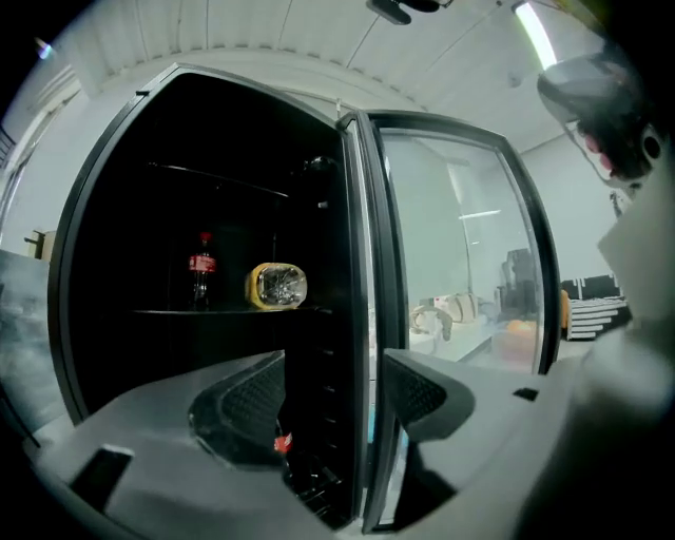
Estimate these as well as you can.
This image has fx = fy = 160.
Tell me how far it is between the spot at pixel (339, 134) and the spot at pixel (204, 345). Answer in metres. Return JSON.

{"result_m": 0.589}

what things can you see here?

there's an open black cabinet with a glass door, a dark bottle with a red label, a clear and yellow item lying on its side, and two gripper jaws.

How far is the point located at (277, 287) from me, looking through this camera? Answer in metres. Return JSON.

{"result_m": 0.292}

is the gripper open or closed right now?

the gripper is open, with a gap between its jaws.

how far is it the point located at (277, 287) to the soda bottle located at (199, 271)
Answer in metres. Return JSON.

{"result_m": 0.177}

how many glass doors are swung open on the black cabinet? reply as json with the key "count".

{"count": 1}

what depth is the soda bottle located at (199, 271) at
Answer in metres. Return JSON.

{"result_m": 0.271}

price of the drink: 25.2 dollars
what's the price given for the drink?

25.2 dollars

